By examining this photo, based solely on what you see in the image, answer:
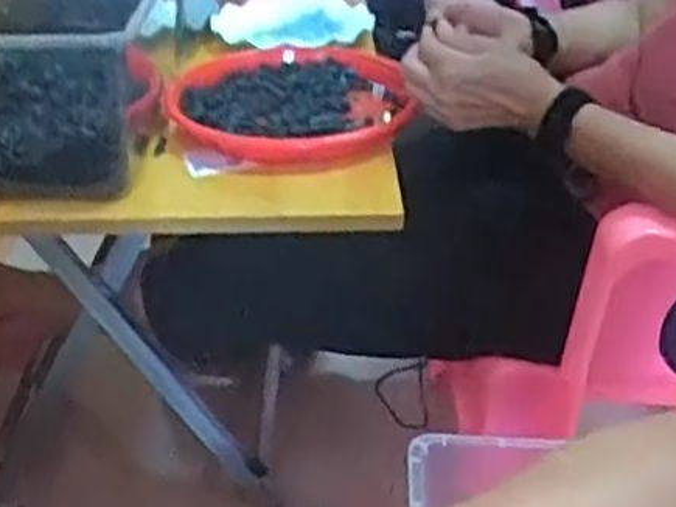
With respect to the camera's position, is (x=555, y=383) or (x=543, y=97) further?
(x=555, y=383)

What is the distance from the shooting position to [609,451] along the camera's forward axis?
0.33m

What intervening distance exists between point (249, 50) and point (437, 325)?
39.2 cm

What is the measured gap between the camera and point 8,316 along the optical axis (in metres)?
1.16

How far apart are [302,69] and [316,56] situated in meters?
0.03

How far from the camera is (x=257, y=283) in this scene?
1.15 metres

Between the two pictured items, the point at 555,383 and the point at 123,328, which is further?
the point at 123,328

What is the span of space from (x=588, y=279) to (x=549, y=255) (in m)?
0.19

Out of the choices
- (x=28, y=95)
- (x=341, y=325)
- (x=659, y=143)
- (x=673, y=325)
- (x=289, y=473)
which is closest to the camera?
(x=659, y=143)

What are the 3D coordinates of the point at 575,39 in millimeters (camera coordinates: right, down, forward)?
(252, -227, 994)

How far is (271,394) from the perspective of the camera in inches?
48.67

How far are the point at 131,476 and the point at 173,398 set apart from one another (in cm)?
29.7

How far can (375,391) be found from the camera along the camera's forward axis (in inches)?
48.68

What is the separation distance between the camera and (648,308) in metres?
0.77

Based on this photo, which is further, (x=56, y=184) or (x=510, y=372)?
(x=510, y=372)

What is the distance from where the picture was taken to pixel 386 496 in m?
1.32

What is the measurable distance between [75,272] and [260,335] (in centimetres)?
36.0

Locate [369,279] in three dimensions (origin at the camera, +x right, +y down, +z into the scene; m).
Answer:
(0.036, 0.030, 1.067)

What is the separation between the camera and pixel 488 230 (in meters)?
0.93

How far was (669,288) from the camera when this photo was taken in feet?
2.44

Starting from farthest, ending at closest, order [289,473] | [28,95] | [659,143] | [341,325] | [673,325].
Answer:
[289,473] > [341,325] > [28,95] > [673,325] > [659,143]

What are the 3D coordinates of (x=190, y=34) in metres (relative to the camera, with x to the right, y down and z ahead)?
(-0.166, -0.246, 1.036)

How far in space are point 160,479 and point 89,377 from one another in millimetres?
185
